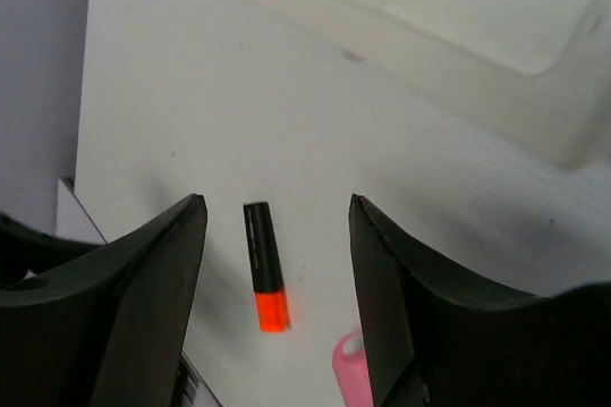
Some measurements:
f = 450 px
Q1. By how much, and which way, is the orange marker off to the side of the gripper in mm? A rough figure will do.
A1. Left: 18 mm

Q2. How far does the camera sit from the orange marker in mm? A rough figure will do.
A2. 355 mm

